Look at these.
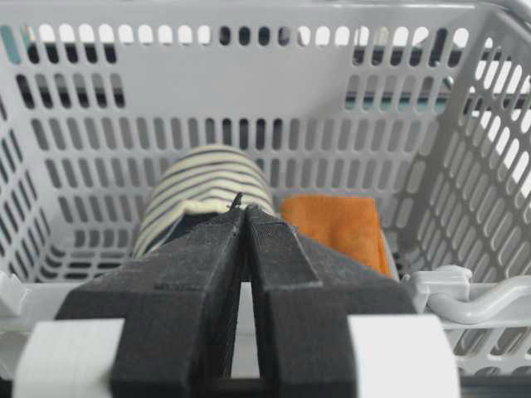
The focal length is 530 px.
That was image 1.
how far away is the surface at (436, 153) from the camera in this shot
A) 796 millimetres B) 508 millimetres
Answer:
B
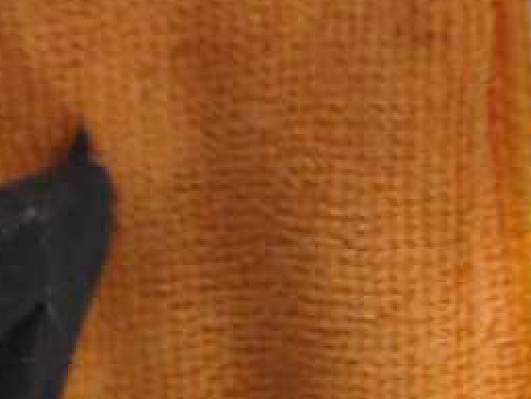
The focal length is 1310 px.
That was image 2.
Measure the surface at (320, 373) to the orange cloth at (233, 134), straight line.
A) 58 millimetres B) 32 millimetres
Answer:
B
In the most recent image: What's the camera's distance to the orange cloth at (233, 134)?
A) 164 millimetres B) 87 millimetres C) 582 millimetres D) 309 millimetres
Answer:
A
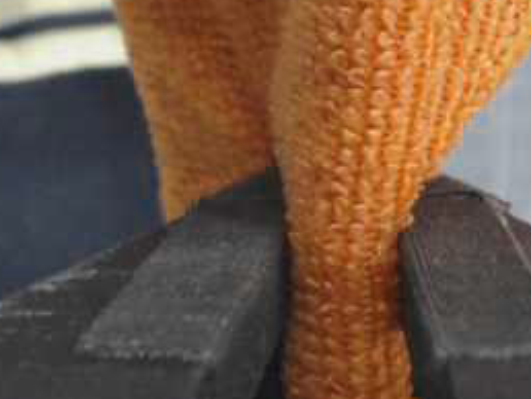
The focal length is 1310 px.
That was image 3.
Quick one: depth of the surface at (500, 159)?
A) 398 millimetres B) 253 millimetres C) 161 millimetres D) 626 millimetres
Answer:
A
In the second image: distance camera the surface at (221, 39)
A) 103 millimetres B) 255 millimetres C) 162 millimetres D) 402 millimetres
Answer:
C
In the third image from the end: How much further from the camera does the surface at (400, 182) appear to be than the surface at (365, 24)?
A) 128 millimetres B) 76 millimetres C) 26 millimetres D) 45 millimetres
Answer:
A
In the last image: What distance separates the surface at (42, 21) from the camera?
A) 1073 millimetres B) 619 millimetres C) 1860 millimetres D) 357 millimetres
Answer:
D
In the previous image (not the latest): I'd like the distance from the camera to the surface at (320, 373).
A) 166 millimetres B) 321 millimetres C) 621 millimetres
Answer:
A
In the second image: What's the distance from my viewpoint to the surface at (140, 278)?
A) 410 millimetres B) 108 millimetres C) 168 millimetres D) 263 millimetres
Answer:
C
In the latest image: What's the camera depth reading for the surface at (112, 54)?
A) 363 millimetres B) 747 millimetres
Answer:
A
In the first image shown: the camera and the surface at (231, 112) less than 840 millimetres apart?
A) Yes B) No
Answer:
A
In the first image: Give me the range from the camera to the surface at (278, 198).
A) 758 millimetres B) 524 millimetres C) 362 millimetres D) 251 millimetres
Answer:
B
